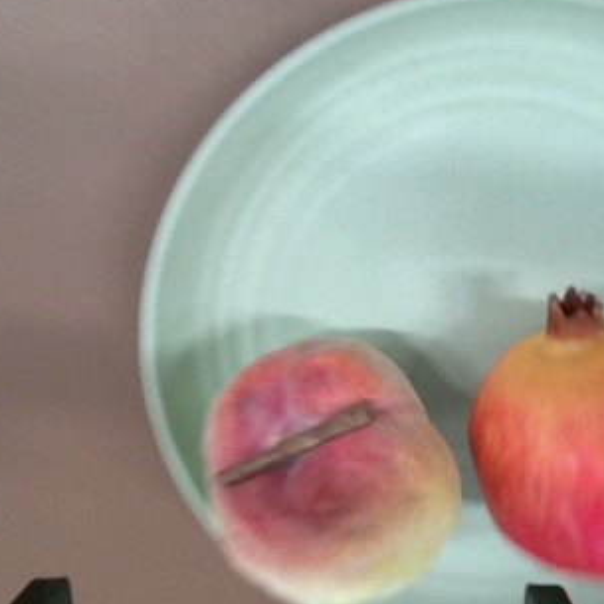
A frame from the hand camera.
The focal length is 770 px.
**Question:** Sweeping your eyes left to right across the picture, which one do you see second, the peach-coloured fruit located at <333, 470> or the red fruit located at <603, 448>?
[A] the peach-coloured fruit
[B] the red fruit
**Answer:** B

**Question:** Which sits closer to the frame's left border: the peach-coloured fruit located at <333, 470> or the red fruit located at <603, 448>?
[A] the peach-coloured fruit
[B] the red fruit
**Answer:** A

